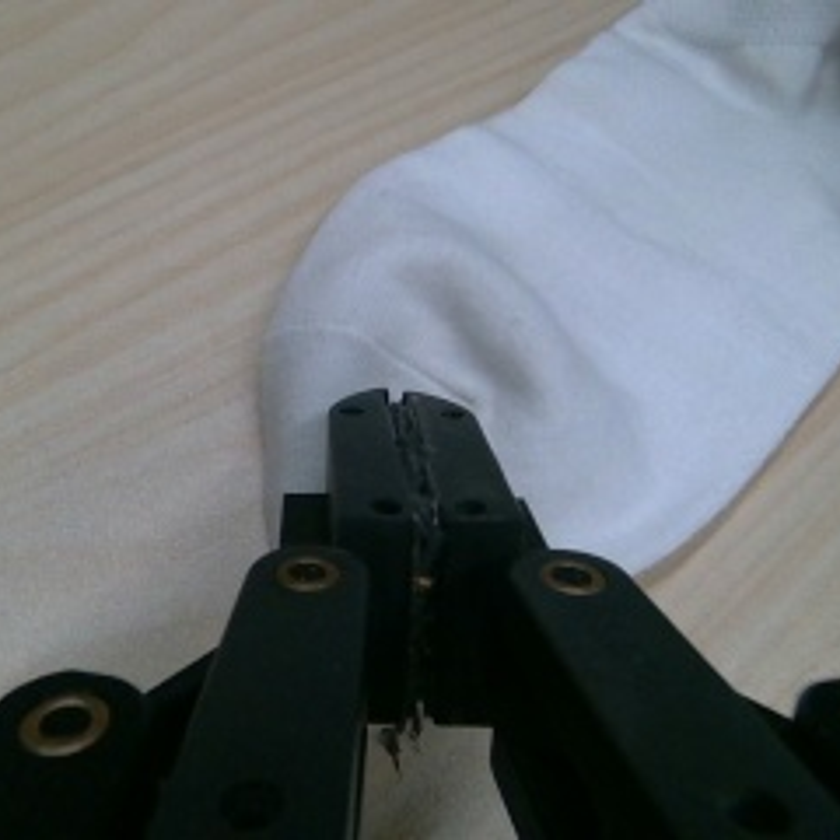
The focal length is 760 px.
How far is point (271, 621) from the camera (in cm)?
6.2
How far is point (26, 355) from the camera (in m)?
0.121
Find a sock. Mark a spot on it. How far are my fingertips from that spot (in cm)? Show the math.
Where the fingertips would meet: pixel (400, 433), depth: about 11.2 cm
Sock: pixel (614, 271), depth: about 13.0 cm
Ahead = object depth - fingertip depth = 13.0 - 11.2 = 1.8 cm
Right of the fingertips: about 3.8 cm
Down from the fingertips: about -2.8 cm
Distance = sqrt(ahead^2 + right^2 + down^2) = sqrt(1.8^2 + 3.8^2 + (-2.8)^2) = 5.1 cm
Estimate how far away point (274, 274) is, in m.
0.134
